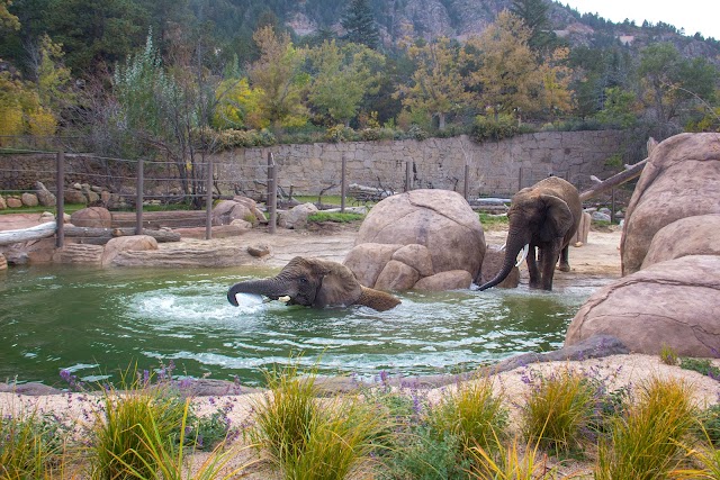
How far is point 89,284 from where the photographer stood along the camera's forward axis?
9672 millimetres

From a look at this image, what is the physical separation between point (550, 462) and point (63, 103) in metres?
25.8

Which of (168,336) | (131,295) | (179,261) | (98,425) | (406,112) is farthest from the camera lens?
(406,112)

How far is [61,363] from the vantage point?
5.62 meters

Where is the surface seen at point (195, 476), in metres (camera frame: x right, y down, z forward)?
(-0.66, 0.95, 2.73)

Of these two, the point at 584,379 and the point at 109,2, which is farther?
the point at 109,2

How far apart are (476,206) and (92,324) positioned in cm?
1820

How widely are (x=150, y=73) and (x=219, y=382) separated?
20.2m

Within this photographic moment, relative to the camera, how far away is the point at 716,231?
20.9 feet

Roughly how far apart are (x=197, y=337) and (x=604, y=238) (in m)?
13.4

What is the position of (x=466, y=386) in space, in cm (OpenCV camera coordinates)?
(59, 82, 379)

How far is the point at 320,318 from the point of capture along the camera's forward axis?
7324 mm

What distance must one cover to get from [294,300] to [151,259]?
498 centimetres

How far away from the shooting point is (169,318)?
7.45 m

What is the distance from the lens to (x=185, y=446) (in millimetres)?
3107

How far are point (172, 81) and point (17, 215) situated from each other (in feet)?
22.8

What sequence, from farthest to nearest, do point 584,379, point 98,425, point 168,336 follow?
point 168,336 > point 584,379 > point 98,425

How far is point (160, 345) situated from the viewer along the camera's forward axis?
621 centimetres

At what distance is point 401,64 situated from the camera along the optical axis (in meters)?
47.9

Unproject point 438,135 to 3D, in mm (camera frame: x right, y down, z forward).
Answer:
(3727, -4987, 32312)

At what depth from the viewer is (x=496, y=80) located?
36.7m

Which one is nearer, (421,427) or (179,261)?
(421,427)

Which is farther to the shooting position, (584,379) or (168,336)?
(168,336)
